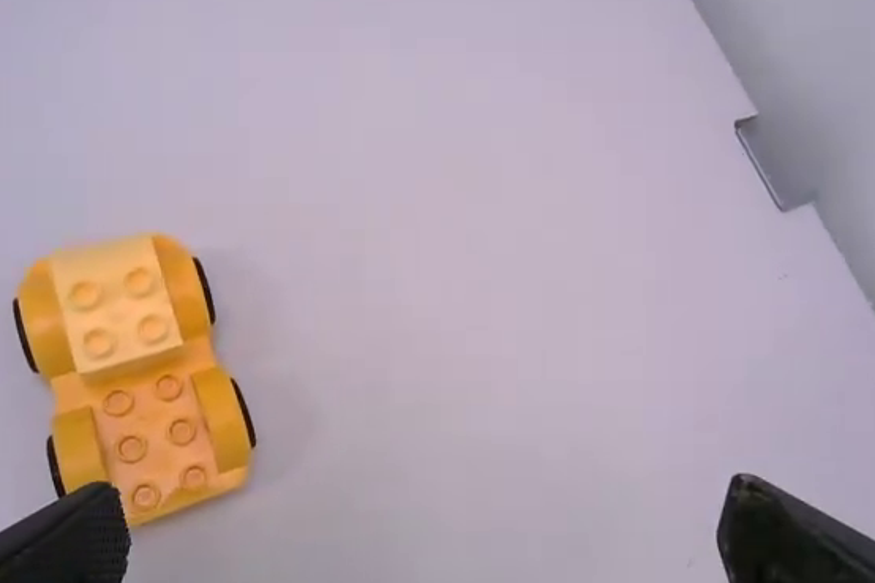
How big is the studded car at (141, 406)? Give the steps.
Real size: about 9.0 cm
Opposite edges: (102, 244), (168, 514)
Size in the image = sqrt((168 - 102)^2 + (514 - 244)^2) = 278 px
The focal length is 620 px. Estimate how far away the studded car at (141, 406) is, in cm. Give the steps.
Distance = focal length * real size / size in the image = 620 * 9.0 / 278 = 20.1 cm
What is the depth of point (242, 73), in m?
0.282
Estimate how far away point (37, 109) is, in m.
0.245
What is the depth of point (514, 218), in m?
0.305
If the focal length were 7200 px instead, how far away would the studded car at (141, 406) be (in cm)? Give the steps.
Distance = focal length * real size / size in the image = 7200 * 9.0 / 278 = 233.1 cm
